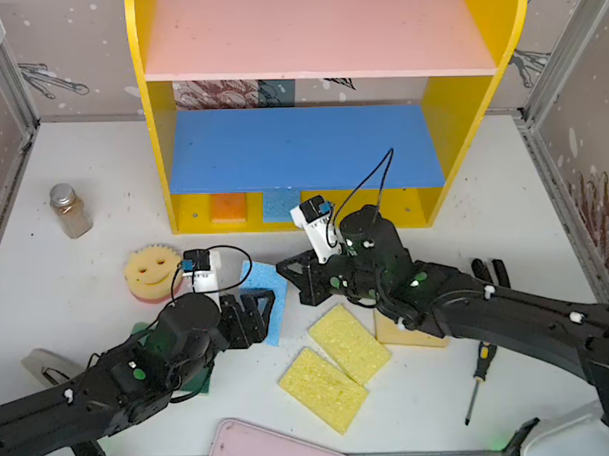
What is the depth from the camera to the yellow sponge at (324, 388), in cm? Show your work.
Edges: (289, 362), (358, 415)
Physical size ≈ 12.9 cm
Apparent size = √((358 - 289)² + (415 - 362)²) = 87 px
Focal length ≈ 530 px
Depth = focal length × physical size / apparent size = 530 × 12.9 / 87 = 78.6 cm
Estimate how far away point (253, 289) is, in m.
0.823
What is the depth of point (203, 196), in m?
1.069
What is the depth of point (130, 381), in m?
0.606
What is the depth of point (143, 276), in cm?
94.1
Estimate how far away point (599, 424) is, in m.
0.503
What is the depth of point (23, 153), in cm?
123.8
